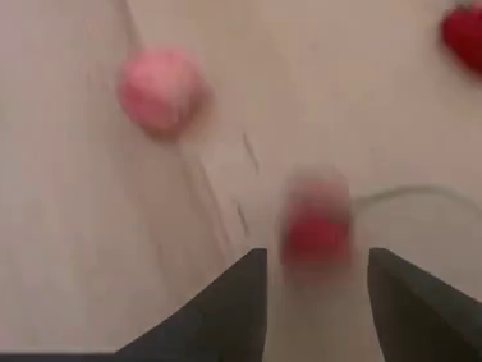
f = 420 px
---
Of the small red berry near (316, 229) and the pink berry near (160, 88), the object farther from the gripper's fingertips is the pink berry.
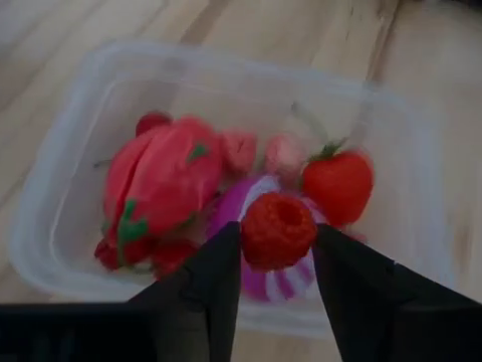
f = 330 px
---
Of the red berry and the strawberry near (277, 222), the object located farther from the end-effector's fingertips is the red berry.
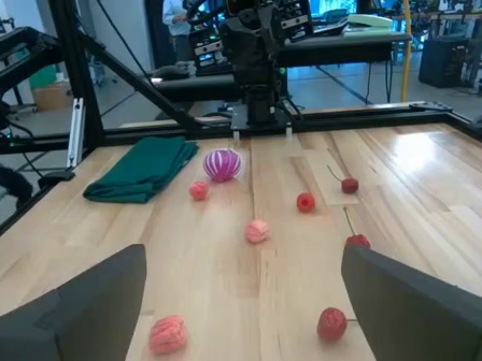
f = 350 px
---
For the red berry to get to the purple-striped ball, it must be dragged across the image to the left.
